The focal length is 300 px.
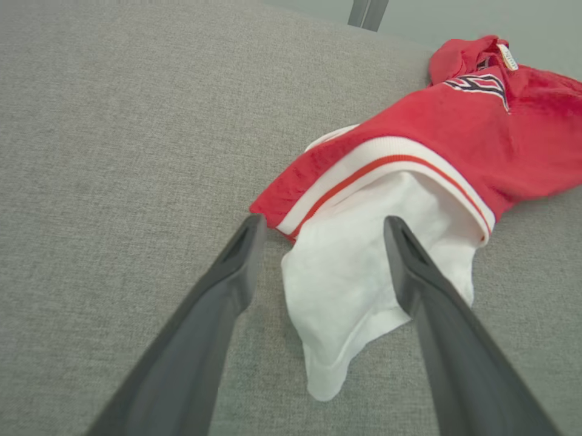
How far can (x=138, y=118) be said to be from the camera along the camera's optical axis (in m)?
0.207

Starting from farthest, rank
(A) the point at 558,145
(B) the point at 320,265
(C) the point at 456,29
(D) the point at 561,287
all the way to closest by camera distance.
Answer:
1. (C) the point at 456,29
2. (A) the point at 558,145
3. (D) the point at 561,287
4. (B) the point at 320,265

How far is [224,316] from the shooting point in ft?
0.243

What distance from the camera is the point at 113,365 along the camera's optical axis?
139 millimetres

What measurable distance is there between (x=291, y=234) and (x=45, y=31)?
28.3 centimetres

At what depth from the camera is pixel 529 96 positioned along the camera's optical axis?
27.9 centimetres

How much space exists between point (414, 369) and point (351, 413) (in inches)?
1.63

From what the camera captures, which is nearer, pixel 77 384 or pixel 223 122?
pixel 77 384

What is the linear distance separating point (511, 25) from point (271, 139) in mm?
772

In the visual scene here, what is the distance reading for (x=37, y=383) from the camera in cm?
13.3

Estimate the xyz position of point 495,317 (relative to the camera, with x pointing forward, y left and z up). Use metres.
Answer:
(0.174, -0.127, -0.062)

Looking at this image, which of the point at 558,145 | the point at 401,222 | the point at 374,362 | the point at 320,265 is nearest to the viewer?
the point at 401,222

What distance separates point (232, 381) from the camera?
144mm

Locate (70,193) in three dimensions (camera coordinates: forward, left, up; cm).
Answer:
(17.2, 12.3, 1.4)

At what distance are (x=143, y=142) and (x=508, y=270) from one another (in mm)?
258

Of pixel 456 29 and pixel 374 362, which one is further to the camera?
pixel 456 29

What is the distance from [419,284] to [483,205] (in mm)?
96

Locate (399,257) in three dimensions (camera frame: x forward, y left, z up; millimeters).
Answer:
(86, -32, -12)

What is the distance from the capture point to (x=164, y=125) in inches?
8.13

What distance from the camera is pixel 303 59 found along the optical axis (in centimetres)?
27.9

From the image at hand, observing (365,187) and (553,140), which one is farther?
(553,140)

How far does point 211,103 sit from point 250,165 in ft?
0.215

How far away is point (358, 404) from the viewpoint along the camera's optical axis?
0.147m
